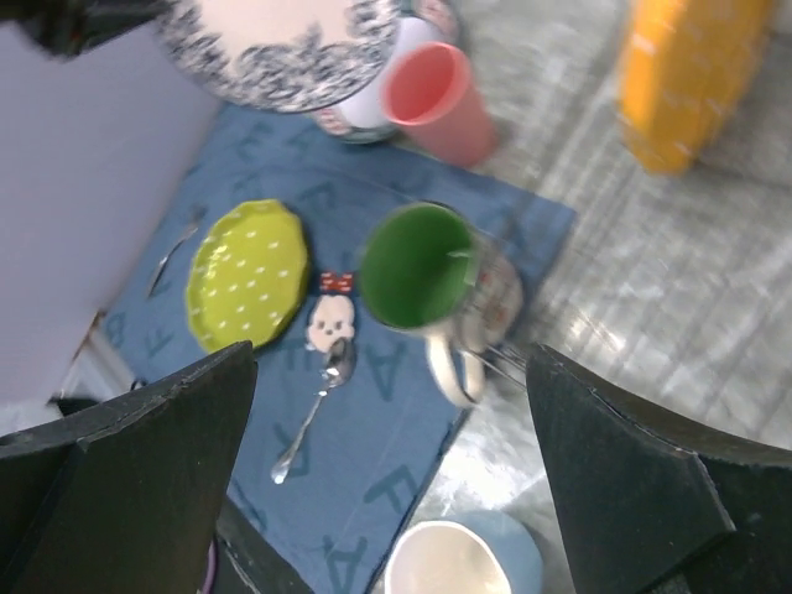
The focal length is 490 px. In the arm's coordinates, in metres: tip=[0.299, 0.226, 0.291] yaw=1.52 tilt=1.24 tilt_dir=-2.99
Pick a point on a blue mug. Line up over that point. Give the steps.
Blue mug: at (452, 553)
Spot straight below the gripper: (582, 413)
Error right in the picture ≈ -0.077 m
Error up in the picture ≈ -0.095 m
Picture right, in the arm's axes = (cos(yaw), sin(yaw)) = (cos(1.52), sin(1.52)) = (0.051, 0.999)
Picture up, in the arm's axes = (-sin(yaw), cos(yaw)) = (-0.999, 0.051)
Move = error right * picture right + error up * picture up = -0.077 * (0.051, 0.999) + (-0.095) * (-0.999, 0.051) = (0.091, -0.082) m
Goal = tip + move = (0.299, 0.226) + (0.091, -0.082) = (0.390, 0.144) m
Length of the move = sqrt(0.091^2 + (-0.082)^2) = 0.122 m
Lined up already (within 0.02 m)? 0.122 >= 0.02, so no
